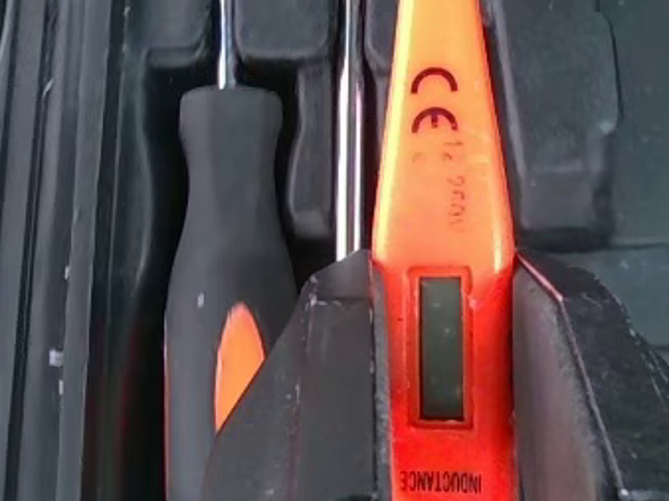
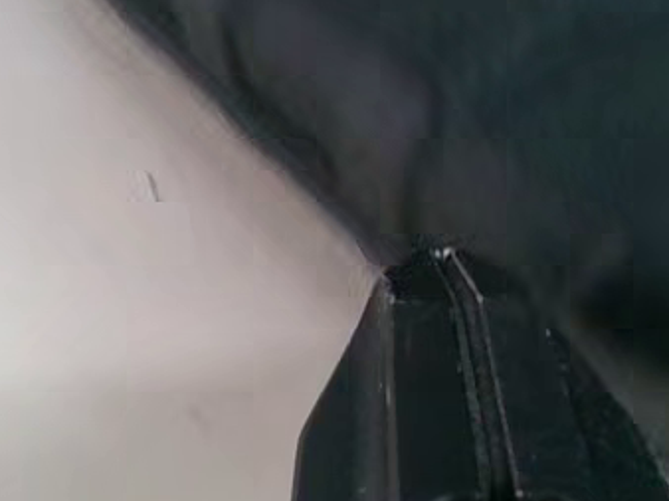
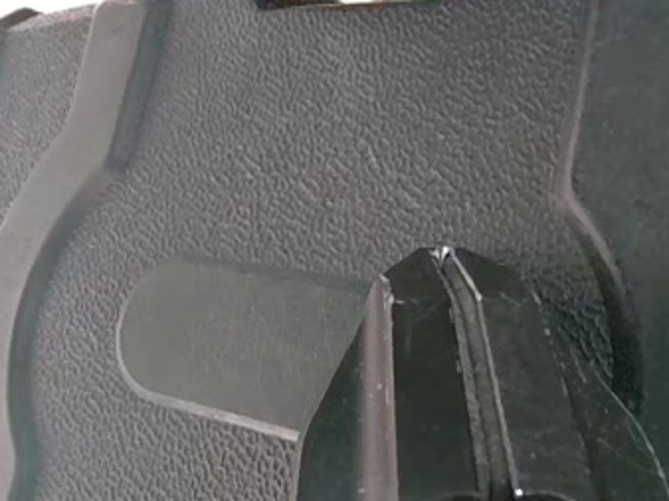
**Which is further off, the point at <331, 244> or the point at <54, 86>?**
The point at <54, 86>

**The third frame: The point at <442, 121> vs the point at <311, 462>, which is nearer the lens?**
The point at <311, 462>

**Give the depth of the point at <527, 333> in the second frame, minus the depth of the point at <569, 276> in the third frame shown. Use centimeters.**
-2.4 cm

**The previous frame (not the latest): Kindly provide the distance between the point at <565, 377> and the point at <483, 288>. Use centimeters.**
1.4 cm

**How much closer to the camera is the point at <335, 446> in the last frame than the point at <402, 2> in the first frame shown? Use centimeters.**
2.9 cm

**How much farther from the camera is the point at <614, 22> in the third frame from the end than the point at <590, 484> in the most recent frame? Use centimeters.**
9.1 cm

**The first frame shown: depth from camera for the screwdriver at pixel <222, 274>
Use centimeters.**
12.9 cm

